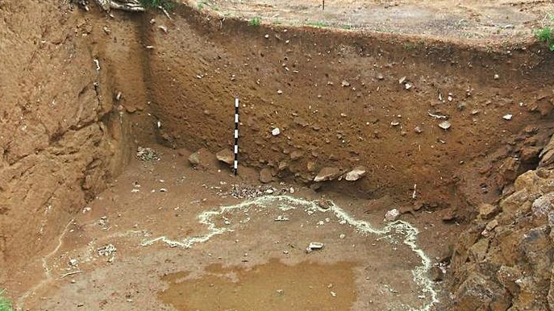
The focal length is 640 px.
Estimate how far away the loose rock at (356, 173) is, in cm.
820.3
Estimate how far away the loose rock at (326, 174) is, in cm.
834.4
